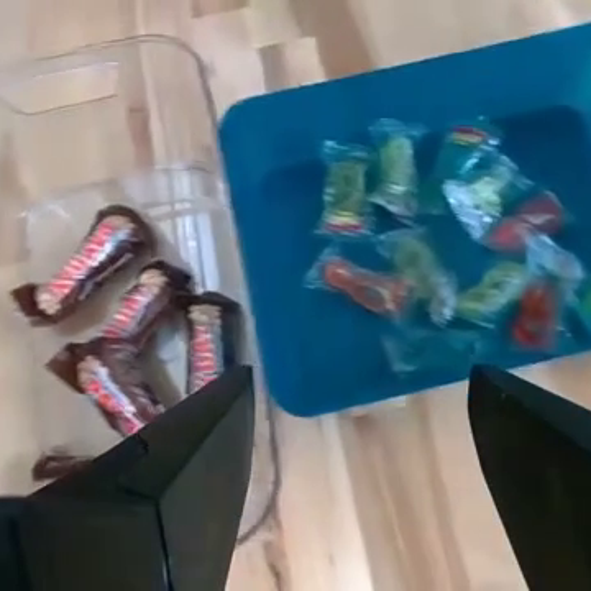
If the gripper's lateral error is its position minus the red-brown candy bar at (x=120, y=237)'s, with leftward positive in the camera view, is that error negative or positive?
=> negative
Using clock directions with 12 straight ahead, is the red-brown candy bar nearer 9 o'clock or 3 o'clock for someone in front of the camera facing it?
=> 3 o'clock
